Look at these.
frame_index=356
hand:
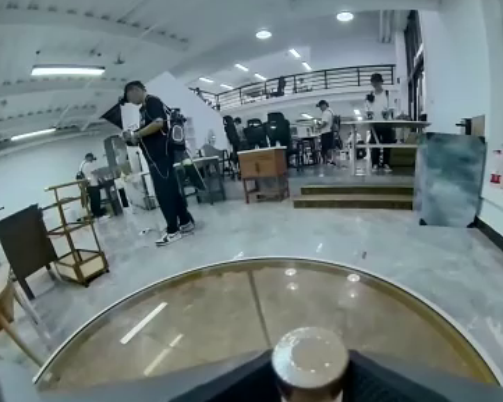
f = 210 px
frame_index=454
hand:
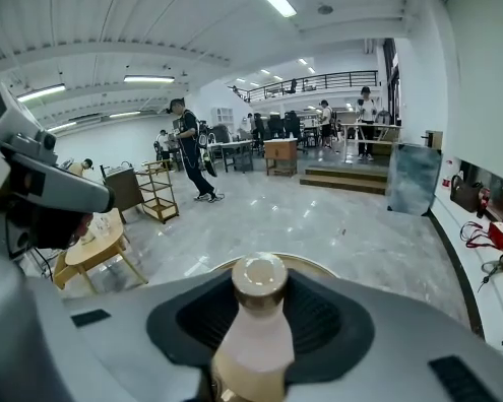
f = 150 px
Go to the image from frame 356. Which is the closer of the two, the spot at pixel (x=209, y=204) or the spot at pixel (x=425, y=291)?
spot at pixel (x=425, y=291)
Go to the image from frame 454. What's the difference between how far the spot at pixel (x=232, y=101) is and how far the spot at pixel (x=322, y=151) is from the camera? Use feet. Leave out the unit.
2.5
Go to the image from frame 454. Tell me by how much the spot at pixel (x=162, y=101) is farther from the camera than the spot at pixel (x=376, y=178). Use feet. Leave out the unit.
8.5
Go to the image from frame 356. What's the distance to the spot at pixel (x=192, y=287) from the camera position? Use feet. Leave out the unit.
1.4
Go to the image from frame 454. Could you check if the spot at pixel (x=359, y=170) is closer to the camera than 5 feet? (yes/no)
No.
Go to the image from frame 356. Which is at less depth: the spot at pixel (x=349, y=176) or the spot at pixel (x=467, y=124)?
spot at pixel (x=467, y=124)
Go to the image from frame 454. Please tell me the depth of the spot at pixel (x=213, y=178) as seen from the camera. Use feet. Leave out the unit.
12.0
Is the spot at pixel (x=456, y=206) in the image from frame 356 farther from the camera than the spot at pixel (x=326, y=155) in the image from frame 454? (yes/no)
No.
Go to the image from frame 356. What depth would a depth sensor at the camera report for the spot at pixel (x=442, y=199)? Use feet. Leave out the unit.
4.2
